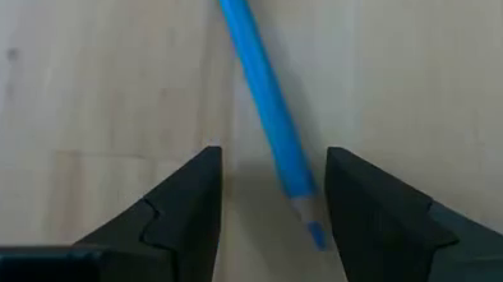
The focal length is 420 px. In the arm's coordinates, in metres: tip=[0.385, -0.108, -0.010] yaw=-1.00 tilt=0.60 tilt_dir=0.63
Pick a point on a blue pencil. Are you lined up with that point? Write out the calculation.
Blue pencil: at (247, 42)
Going straight down, the gripper lands at: (280, 168)
Error right in the picture ≈ -0.009 m
Error up in the picture ≈ 0.034 m
Picture right, in the arm's axes = (cos(yaw), sin(yaw)) = (cos(-1.00), sin(-1.00)) = (0.540, -0.841)
Picture up, in the arm's axes = (-sin(yaw), cos(yaw)) = (0.841, 0.540)
Move = error right × picture right + error up × picture up = -0.009 × (0.540, -0.841) + 0.034 × (0.841, 0.540) = (0.024, 0.026) m
New position = tip + move = (0.385, -0.108) + (0.024, 0.026) = (0.409, -0.082) m
Distance to move = √(0.024² + 0.026²) = 0.035 m
Lined up (within 0.02 m)? 0.035 ≥ 0.02, so no
